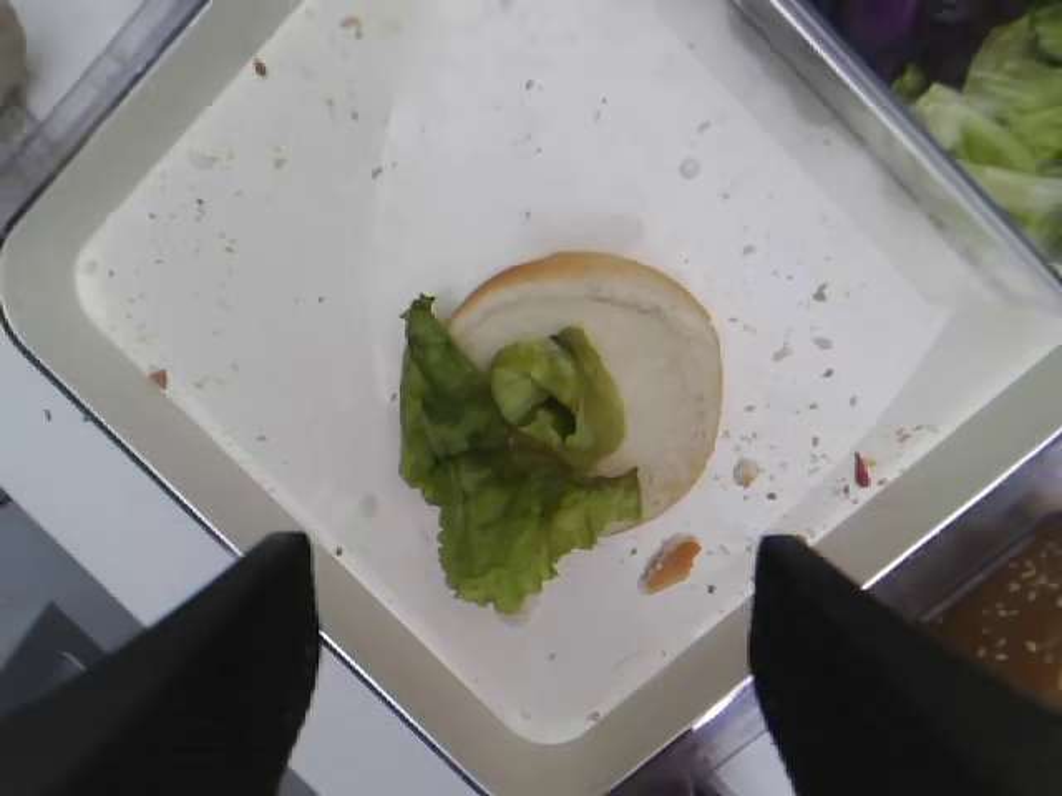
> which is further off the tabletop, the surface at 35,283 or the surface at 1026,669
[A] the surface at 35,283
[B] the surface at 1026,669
B
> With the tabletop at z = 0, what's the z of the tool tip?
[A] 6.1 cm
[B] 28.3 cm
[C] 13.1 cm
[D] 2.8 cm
C
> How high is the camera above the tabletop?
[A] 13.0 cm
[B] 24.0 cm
B
